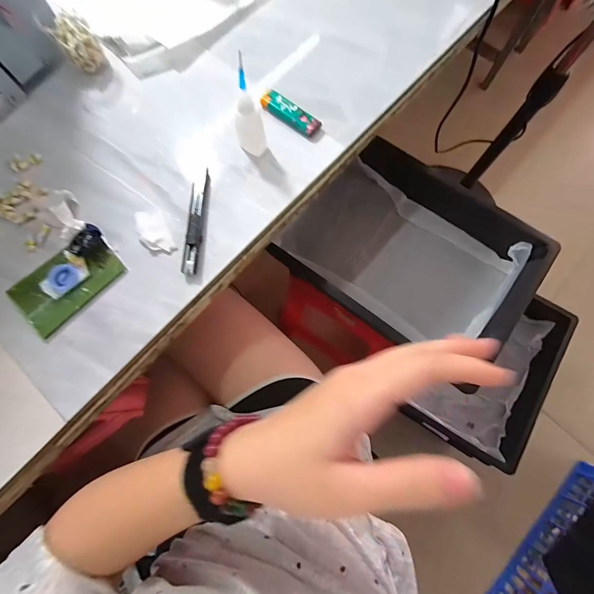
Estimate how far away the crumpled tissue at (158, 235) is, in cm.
32.2
